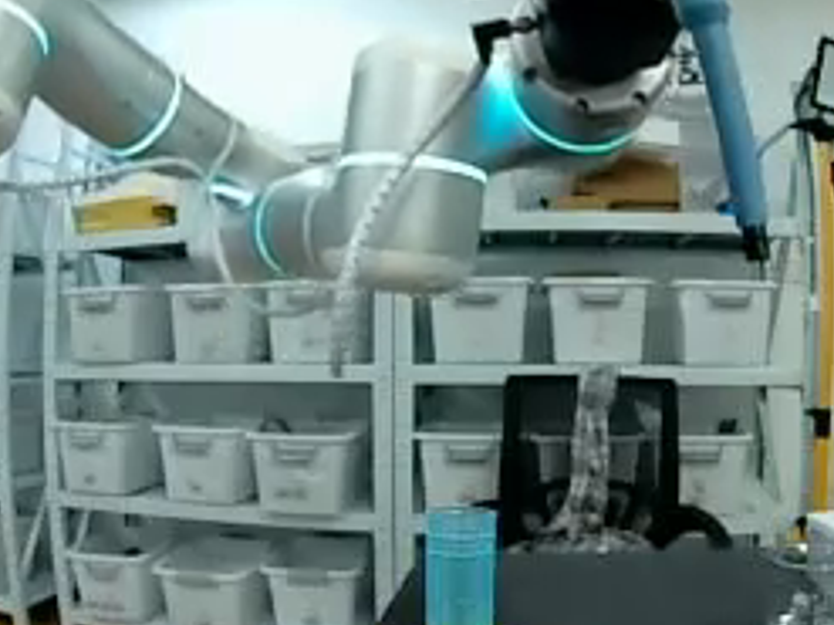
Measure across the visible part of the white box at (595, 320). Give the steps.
True size ~ 23.9 cm
Edges: (555, 320), (643, 320)
Size in pixels = 643 - 555 = 88 px
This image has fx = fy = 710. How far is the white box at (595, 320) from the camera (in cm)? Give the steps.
Distance = focal length * true size / size in pixels = 710 * 23.9 / 88 = 192.8 cm
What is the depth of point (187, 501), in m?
2.003
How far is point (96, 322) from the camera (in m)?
2.001
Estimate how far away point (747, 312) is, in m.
1.831
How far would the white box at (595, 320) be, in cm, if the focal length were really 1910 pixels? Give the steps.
Distance = focal length * true size / size in pixels = 1910 * 23.9 / 88 = 518.7 cm
